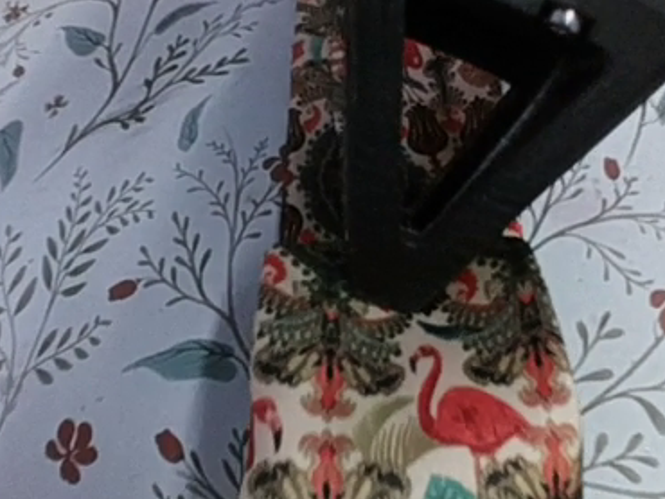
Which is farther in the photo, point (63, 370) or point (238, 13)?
point (238, 13)

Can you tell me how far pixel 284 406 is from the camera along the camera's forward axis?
0.321 feet

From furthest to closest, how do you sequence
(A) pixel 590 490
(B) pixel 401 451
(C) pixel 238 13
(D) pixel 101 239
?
(C) pixel 238 13 > (D) pixel 101 239 > (A) pixel 590 490 > (B) pixel 401 451

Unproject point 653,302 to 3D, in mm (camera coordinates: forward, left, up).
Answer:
(149, -86, -15)

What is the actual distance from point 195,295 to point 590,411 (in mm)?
109

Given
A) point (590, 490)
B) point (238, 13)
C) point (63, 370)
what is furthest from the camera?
point (238, 13)

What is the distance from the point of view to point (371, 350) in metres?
0.107

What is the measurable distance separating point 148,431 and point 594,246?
130 mm

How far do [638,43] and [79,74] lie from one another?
20.6 cm

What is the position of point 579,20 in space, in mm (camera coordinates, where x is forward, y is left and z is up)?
(94, -42, 39)

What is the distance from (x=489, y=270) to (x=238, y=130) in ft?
0.359

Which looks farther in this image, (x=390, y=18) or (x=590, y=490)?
(x=590, y=490)

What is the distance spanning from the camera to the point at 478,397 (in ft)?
0.314

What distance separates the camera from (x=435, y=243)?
0.116 m

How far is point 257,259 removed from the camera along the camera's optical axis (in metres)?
0.172

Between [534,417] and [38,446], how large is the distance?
0.132 meters

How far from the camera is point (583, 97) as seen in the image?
0.329 feet

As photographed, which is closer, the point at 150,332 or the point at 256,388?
the point at 256,388

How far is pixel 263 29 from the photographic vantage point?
0.728 feet

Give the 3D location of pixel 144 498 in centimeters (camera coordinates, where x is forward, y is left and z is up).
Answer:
(14.2, 4.8, -6.2)

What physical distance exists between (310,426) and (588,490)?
0.076 m

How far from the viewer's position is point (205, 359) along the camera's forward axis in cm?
15.8

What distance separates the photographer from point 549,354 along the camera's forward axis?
98 mm
